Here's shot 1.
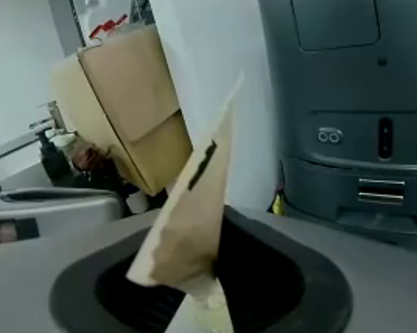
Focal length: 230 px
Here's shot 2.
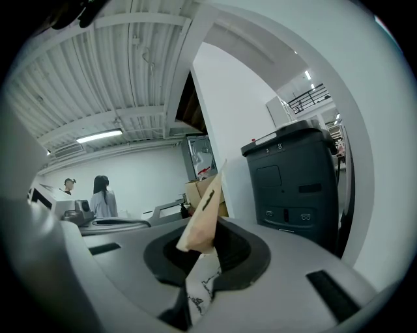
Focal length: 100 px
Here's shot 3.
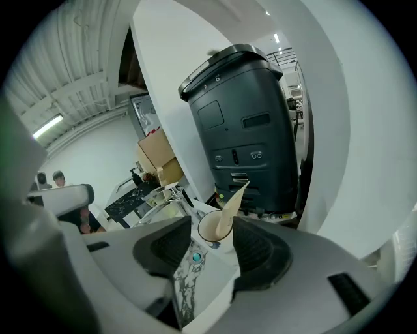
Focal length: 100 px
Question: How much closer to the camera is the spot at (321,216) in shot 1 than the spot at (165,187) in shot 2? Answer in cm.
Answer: 236.1 centimetres

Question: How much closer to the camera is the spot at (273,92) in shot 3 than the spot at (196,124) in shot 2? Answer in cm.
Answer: 211.4 centimetres

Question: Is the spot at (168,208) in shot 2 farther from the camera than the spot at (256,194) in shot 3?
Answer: yep

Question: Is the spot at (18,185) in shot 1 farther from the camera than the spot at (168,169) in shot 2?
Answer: nope

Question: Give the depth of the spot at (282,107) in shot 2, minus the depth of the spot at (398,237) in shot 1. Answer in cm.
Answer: 75.2 centimetres

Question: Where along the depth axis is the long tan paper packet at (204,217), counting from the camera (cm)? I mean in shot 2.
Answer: about 7.5 centimetres

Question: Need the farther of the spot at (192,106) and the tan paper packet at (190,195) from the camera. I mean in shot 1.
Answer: the spot at (192,106)

